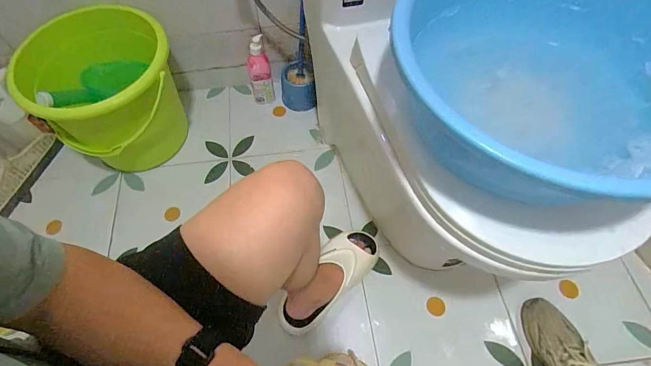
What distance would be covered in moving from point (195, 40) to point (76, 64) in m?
0.306

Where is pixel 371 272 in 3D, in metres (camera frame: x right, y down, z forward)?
(0.104, 0.206, 0.850)

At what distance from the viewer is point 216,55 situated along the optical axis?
1.021m

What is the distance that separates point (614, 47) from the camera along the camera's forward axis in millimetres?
482

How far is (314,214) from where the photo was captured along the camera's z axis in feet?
1.417

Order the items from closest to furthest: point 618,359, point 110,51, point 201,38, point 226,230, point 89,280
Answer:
point 89,280 < point 226,230 < point 618,359 < point 110,51 < point 201,38

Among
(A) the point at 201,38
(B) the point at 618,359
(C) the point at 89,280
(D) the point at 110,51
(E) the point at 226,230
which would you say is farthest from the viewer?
(A) the point at 201,38

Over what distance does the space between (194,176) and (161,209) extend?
132 mm

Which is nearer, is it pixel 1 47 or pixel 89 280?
pixel 89 280

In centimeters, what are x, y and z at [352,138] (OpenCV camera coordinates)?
(7.3, -12.6, 101.3)

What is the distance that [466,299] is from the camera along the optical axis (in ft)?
2.649

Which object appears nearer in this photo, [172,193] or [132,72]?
[132,72]

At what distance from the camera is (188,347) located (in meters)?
0.324

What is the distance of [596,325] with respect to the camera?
2.621 feet

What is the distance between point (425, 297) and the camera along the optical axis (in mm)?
817

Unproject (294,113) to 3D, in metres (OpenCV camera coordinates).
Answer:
(-0.095, -0.207, 1.063)

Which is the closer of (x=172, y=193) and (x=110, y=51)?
(x=110, y=51)

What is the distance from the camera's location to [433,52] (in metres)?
0.500

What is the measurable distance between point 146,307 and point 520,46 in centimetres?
53.8

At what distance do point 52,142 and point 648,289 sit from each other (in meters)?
1.418

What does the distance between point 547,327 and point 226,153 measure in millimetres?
842

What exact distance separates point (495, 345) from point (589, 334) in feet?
0.675

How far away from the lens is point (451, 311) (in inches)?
31.60
